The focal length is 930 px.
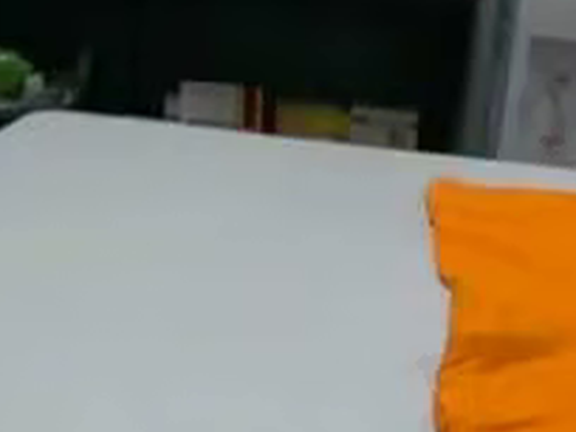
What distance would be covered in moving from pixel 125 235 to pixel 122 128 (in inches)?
9.21

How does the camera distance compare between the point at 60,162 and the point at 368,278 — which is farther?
the point at 60,162

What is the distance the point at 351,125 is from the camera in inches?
81.37

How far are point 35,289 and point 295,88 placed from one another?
166.2 centimetres

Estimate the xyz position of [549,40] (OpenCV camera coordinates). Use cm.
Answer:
(48.0, -31.8, 170.5)

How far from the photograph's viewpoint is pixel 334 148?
31.76 inches

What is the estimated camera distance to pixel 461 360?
1.486ft

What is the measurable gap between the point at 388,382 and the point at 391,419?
0.108 ft

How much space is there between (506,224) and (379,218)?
0.09m

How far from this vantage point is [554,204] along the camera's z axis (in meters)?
0.68

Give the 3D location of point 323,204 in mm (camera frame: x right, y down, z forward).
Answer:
(27, -7, 672)

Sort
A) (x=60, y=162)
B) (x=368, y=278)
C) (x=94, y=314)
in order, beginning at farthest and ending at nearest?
(x=60, y=162) > (x=368, y=278) > (x=94, y=314)

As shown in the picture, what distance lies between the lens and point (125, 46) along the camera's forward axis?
217.1cm

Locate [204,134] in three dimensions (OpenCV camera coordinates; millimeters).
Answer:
(-68, -67, 815)

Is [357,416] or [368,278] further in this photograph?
[368,278]

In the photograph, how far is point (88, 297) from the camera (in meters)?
0.51

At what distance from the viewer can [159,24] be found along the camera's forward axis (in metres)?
2.15

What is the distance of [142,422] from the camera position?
0.40 m

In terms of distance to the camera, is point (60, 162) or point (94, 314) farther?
point (60, 162)

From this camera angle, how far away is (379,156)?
0.79m

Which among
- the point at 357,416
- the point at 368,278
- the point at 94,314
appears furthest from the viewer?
the point at 368,278

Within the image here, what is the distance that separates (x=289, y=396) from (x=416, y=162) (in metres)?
0.39

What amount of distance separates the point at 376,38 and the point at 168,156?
141.4 cm
